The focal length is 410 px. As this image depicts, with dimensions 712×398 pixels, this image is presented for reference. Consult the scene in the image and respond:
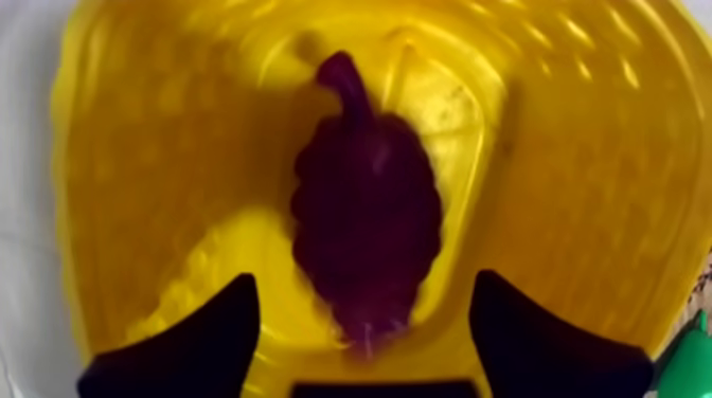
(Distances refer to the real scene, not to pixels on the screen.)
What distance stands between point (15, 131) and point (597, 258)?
32.4cm

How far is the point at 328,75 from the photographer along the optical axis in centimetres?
17.6

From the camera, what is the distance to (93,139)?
3.65 inches

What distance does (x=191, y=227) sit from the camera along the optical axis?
0.169 meters

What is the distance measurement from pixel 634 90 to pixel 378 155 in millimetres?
102

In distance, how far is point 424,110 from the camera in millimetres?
189

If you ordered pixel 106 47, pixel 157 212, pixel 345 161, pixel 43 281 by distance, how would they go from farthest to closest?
1. pixel 43 281
2. pixel 345 161
3. pixel 157 212
4. pixel 106 47

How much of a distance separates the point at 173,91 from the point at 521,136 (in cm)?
15.8

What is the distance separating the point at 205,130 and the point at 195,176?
0.064ft

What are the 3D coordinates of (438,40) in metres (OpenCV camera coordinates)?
(0.038, -0.074, 0.176)

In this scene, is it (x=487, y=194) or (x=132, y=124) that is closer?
(x=132, y=124)

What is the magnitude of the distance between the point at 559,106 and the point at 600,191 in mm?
44

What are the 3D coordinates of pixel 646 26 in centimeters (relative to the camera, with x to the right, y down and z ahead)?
(8.4, -5.0, 8.8)

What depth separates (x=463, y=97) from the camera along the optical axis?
0.187 m

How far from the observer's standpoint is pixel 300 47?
176 millimetres

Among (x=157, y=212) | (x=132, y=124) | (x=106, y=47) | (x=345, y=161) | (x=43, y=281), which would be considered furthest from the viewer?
(x=43, y=281)

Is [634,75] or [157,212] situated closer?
[634,75]

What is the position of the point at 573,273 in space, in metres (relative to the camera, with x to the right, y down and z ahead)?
(0.093, 0.031, 0.156)

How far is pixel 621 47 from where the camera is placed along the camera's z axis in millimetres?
107

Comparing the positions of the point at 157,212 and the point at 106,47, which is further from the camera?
the point at 157,212

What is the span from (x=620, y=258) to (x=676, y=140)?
0.050 m

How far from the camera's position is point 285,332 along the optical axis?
0.229 meters

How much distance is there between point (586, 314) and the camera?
14.4 centimetres
